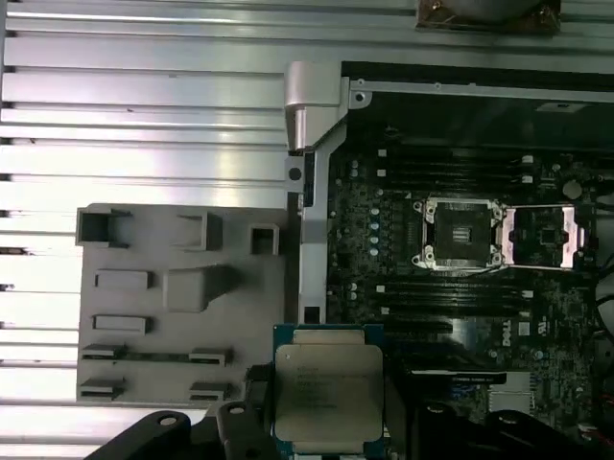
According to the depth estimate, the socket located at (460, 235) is 39.0 cm from the camera.
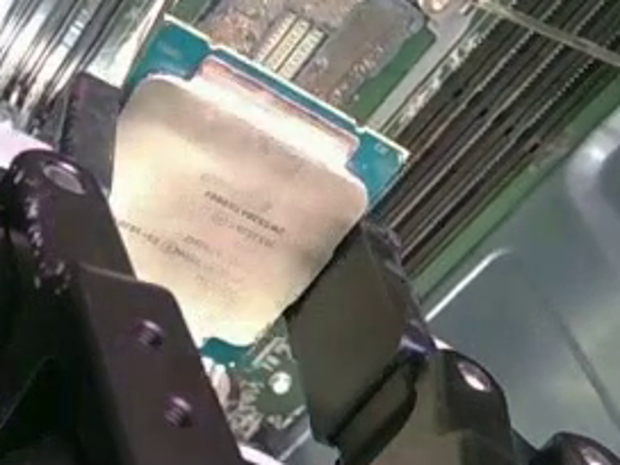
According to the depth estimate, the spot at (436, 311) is 30.6 cm from the camera.
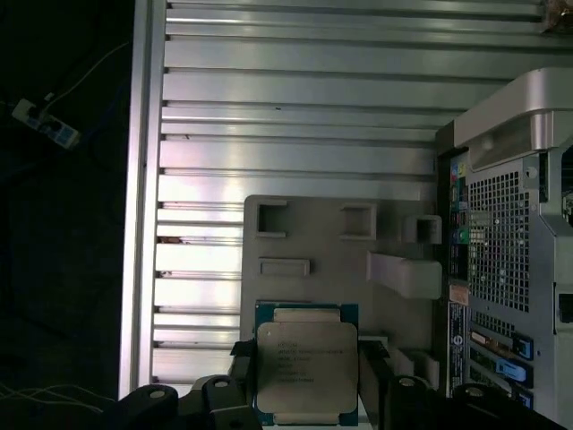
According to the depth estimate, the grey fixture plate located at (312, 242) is 40.1 cm from the camera.
